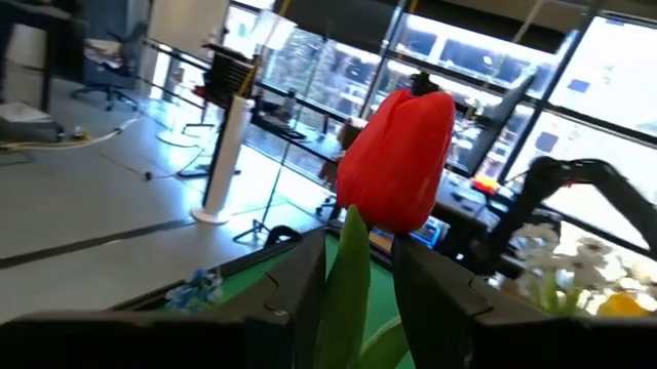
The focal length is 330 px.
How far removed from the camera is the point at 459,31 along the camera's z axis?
9.387 feet

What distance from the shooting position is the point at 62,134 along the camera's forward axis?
3103 mm

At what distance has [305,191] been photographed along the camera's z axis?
11.495 ft

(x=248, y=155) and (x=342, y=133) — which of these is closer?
(x=342, y=133)

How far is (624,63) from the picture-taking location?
92.91 inches

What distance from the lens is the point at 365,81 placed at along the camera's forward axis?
3.320m

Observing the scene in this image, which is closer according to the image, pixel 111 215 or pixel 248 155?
pixel 111 215

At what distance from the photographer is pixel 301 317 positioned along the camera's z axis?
64 mm

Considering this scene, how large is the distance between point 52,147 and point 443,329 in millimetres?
3896

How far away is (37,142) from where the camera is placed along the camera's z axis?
9.696ft

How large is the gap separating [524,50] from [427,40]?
79.7 centimetres

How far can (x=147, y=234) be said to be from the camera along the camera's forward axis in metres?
2.350

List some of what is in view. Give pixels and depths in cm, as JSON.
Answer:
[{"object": "red tulip", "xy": [398, 159], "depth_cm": 9.7}]

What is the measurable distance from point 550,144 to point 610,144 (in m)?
0.377

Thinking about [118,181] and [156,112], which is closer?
[118,181]

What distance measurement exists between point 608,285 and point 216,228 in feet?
8.875

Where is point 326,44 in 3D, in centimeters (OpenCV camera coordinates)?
(-4.5, -148.9, 343.5)

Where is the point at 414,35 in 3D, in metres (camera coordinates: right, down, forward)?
(0.764, -1.409, 3.047)
